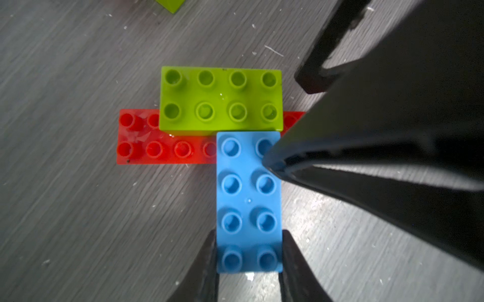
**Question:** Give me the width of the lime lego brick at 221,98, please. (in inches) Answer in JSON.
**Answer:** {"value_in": 1.2}

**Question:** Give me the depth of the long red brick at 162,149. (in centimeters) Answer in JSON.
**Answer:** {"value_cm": 9.4}

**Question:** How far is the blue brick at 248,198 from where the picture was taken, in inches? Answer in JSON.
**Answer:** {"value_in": 3.2}

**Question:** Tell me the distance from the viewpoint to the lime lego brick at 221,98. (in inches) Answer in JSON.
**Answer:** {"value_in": 3.3}

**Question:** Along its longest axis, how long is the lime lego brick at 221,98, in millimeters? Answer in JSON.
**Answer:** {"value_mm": 62}

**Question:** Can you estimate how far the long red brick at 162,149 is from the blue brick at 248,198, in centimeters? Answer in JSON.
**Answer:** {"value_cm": 5.5}

